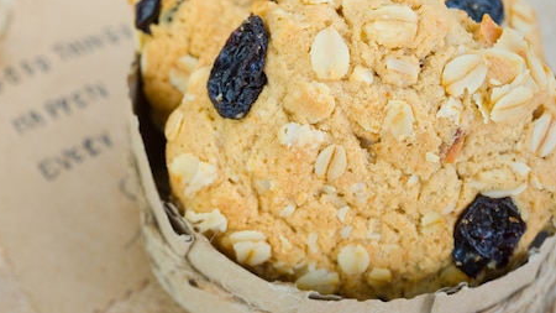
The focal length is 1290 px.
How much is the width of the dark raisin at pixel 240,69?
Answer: approximately 0.3 inches
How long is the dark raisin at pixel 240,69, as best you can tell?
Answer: approximately 0.6 inches
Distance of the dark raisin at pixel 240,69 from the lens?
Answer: approximately 7.2 inches
